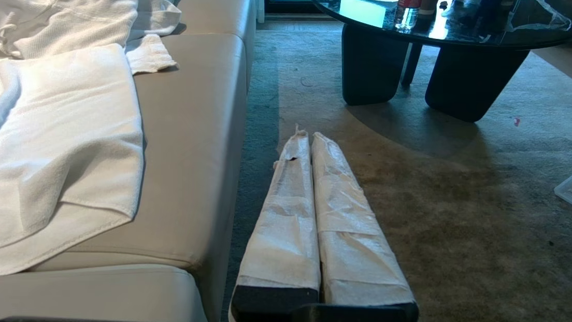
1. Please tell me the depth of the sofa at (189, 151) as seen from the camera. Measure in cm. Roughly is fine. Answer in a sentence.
Its depth is about 56 centimeters.
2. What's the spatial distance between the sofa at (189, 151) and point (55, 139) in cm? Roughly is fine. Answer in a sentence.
It comes to 22 centimeters.
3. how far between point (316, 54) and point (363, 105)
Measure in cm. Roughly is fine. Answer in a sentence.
They're about 58 centimeters apart.
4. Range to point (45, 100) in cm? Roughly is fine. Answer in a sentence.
Point (45, 100) sits about 62 centimeters away.
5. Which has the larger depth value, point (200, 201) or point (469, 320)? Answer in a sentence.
I'd go with point (469, 320).
